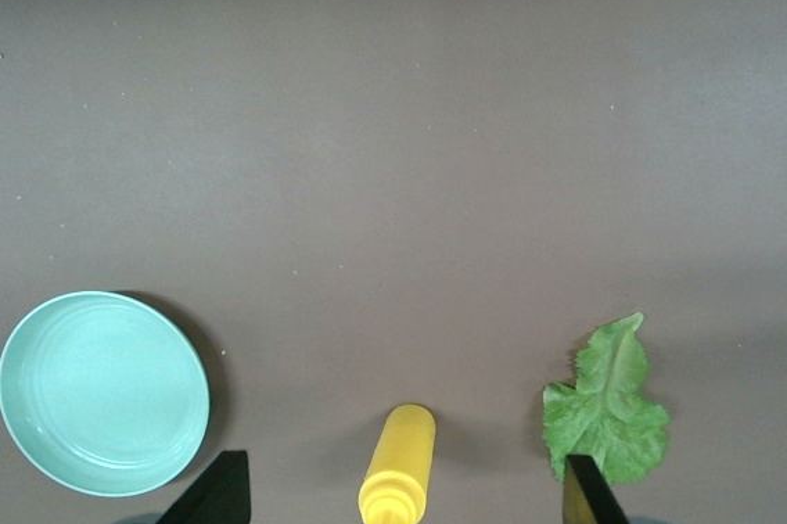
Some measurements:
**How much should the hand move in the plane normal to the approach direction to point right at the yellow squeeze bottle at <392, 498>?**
left: 2.4 cm, down: 11.6 cm

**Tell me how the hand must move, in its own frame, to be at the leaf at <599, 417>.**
right: 15.2 cm, down: 11.1 cm, forward: 31.1 cm

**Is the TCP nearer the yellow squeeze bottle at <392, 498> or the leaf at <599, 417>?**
the yellow squeeze bottle

